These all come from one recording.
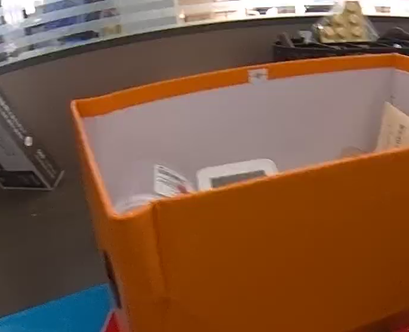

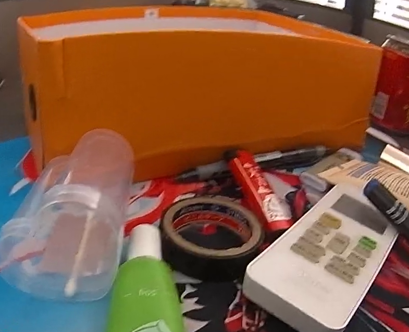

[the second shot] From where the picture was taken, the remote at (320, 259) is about 18.6 cm away.
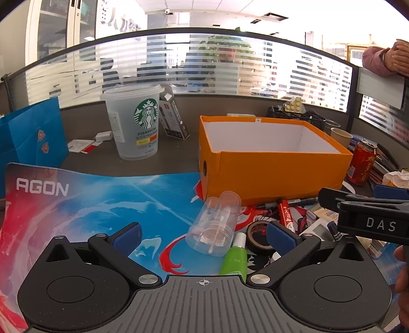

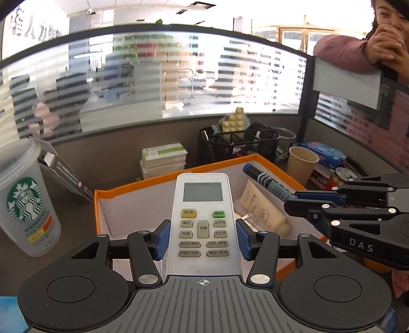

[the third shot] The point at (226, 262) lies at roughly 21.0 cm from the camera.
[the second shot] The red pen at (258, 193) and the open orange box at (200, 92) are 7.4 cm apart.
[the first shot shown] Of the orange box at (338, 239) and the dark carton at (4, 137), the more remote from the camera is the dark carton.
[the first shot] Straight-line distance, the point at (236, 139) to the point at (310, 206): 20.2 cm.
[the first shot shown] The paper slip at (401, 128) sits 35.2 cm from the camera.
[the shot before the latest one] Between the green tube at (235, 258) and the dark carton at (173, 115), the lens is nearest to the green tube.
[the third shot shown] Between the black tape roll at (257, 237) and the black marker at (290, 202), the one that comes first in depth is the black tape roll.
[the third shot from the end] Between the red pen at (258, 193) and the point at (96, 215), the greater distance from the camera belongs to the red pen at (258, 193).
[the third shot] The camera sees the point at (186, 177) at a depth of 39.6 cm.
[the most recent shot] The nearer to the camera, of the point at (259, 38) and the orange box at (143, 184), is the orange box at (143, 184).
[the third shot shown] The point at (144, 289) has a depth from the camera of 5.3 cm.
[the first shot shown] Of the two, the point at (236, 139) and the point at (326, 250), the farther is the point at (236, 139).
